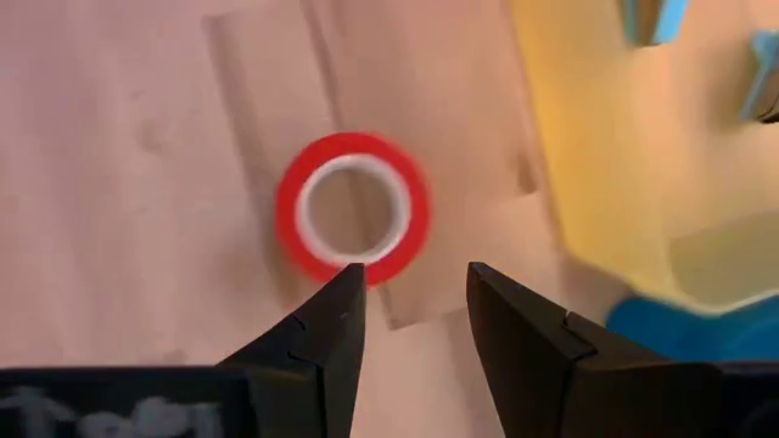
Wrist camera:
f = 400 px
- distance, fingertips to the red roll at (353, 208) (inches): 3.1
